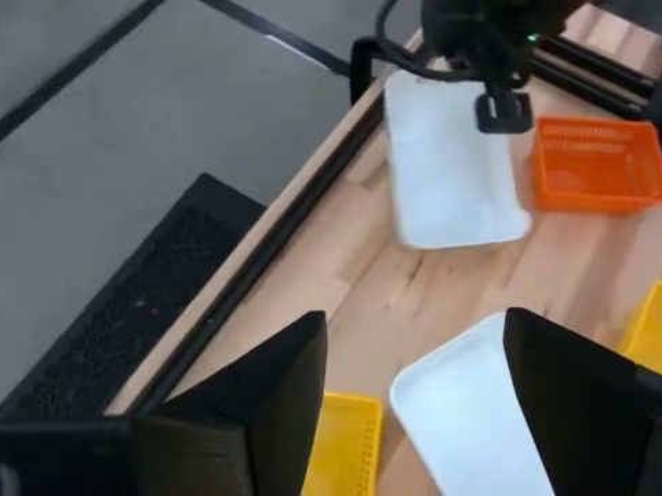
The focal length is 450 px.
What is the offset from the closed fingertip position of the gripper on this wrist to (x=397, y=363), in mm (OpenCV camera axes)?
(53, 106, 375)

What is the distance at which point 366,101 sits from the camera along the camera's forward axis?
61.7 cm

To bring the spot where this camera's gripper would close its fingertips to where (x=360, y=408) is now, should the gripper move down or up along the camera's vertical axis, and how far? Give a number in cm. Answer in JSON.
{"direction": "down", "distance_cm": 14.0}

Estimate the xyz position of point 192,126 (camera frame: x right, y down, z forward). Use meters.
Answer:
(-0.502, -0.447, 1.690)

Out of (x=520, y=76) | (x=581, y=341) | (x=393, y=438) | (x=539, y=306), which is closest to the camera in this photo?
(x=581, y=341)

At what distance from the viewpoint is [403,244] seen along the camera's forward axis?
53.8cm

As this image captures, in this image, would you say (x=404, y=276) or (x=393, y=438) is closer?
(x=393, y=438)

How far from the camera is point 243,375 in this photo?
72mm

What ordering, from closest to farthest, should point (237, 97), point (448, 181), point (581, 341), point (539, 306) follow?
point (581, 341)
point (539, 306)
point (448, 181)
point (237, 97)

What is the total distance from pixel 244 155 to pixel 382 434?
4.366 ft

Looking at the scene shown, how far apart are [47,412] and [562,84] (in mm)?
941

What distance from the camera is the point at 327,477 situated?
43.7 cm

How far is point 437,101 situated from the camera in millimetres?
595

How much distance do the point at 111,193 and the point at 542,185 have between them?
4.830 ft

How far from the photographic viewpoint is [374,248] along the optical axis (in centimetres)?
53.7

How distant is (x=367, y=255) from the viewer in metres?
0.534

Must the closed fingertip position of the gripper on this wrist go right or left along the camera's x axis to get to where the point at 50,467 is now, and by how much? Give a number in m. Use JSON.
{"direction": "left", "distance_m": 0.043}

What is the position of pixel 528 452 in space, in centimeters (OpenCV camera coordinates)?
(20.4, 21.1, 43.8)

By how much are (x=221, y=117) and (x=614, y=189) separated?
143.8 cm

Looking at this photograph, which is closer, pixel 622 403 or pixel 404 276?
pixel 622 403

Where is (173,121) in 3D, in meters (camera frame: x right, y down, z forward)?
(-0.575, -0.464, 1.703)

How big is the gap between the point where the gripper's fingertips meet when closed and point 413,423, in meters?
0.388

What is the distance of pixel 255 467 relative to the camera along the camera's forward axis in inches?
2.45

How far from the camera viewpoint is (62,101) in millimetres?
1760

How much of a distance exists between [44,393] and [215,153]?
104.8 cm

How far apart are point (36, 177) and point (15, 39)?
674 millimetres

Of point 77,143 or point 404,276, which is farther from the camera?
point 77,143
